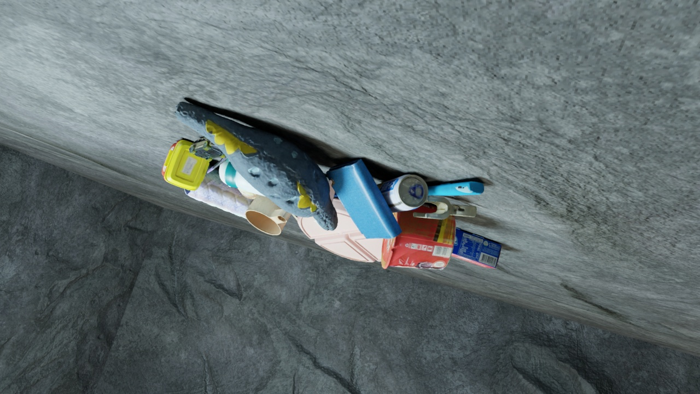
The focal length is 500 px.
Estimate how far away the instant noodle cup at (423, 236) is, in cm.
90.5
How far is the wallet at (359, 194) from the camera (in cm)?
79.2
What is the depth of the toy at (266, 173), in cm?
78.3
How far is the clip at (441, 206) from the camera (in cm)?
81.6
